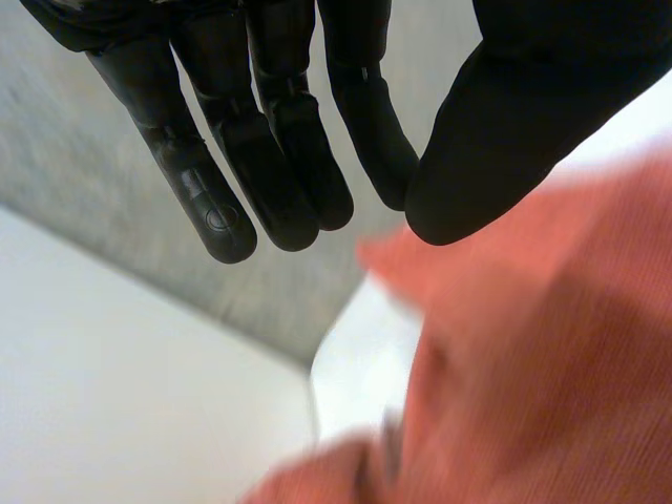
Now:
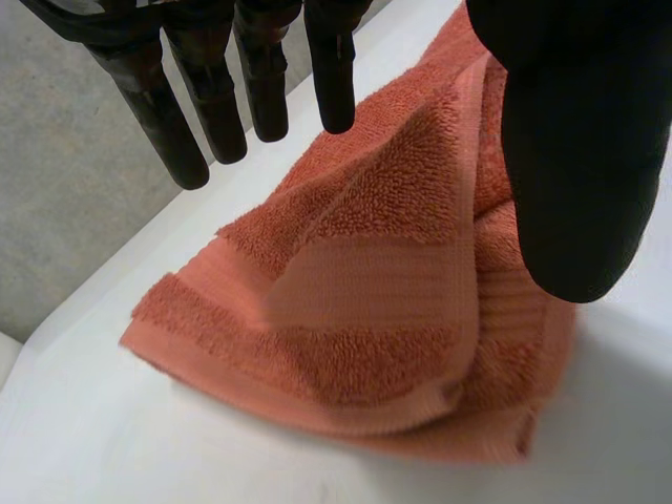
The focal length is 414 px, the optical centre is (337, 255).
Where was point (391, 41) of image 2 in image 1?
out of view
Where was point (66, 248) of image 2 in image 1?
[329, 265]
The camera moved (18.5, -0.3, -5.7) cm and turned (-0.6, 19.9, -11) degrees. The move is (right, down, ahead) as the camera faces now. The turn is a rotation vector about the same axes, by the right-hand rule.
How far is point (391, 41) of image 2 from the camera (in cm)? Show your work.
Match in image 1: out of view, so can't triangulate
Depth by eye ≈ 47.5 cm
